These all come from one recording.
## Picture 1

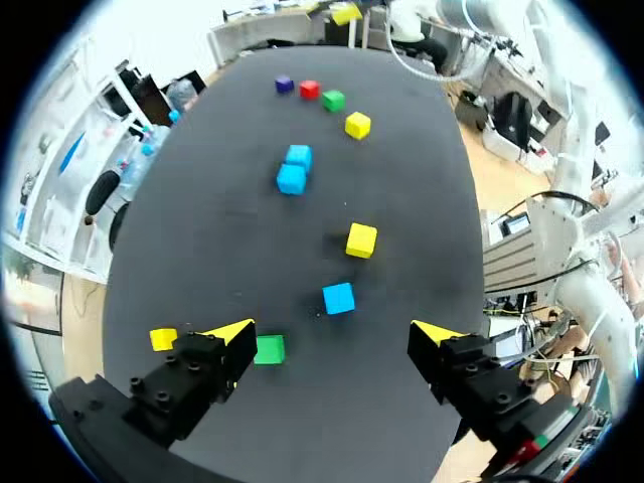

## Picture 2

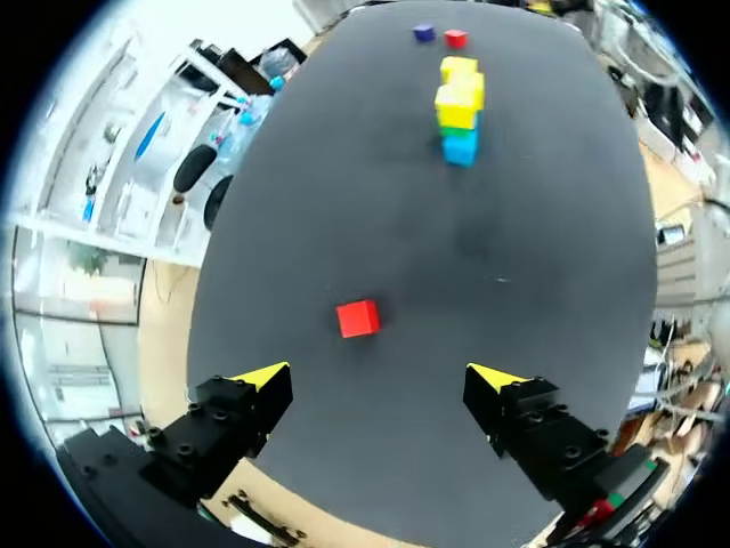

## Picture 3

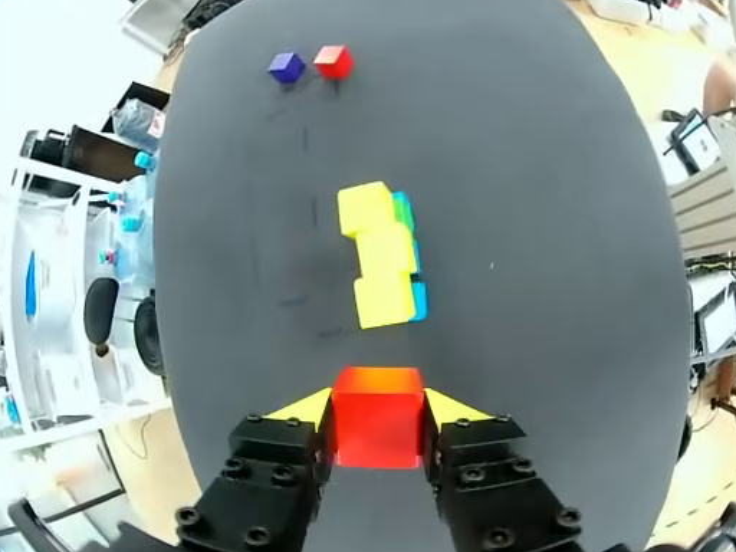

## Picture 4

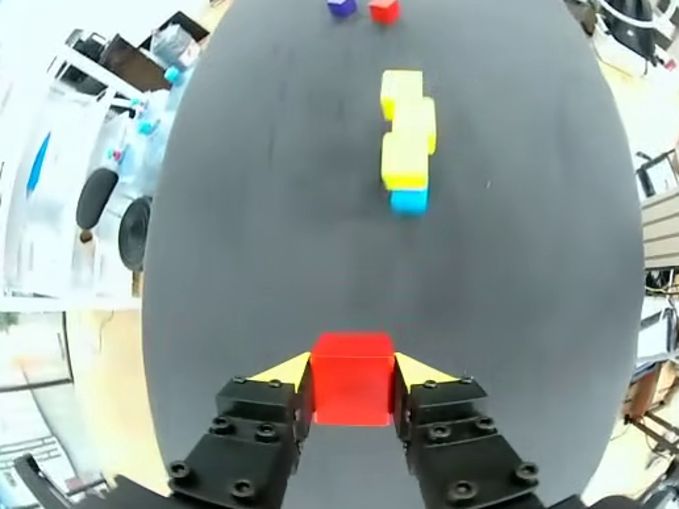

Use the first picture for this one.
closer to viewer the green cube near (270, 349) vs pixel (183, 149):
the green cube near (270, 349)
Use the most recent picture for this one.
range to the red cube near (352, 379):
9.7 cm
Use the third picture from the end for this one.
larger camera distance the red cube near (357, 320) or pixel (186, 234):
pixel (186, 234)
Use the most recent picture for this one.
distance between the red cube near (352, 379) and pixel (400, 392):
1.9 cm
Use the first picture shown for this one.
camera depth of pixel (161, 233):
27.4 cm
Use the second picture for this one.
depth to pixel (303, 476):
24.4 cm
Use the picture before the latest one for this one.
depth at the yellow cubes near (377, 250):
18.8 cm
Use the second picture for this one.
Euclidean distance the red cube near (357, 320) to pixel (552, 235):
21.8 cm
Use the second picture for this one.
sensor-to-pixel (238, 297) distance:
30.9 cm
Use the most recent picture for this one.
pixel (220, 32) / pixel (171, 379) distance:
62.5 cm
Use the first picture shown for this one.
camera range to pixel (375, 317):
24.5 cm
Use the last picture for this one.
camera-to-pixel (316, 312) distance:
27.3 cm
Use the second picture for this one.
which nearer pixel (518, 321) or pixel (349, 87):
pixel (518, 321)
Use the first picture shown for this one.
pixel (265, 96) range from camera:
37.9 cm
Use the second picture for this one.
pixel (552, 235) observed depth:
19.8 cm
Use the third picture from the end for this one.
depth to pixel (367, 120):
28.4 cm
